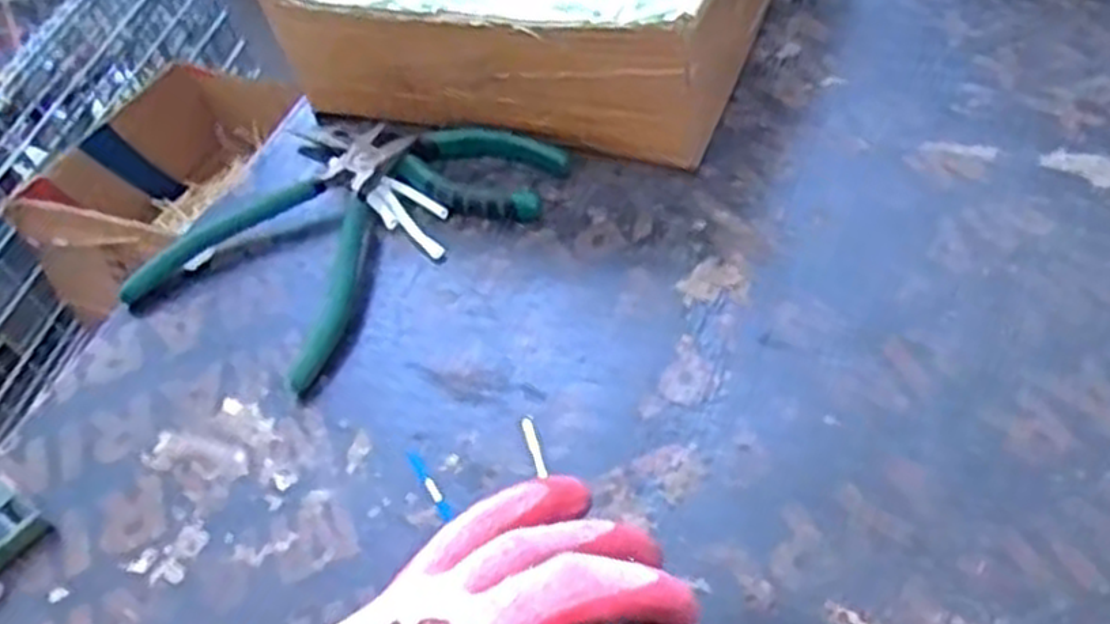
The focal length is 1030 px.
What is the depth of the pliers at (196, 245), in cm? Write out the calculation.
Edges: (415, 135), (289, 380)
True size parallel to the image plane ≈ 13.4 cm
Size in pixels = √((415 − 289)² + (380 − 135)²) = 276 px
Distance from the camera = focal length × true size / size in pixels = 1030 × 13.4 / 276 = 50.0 cm
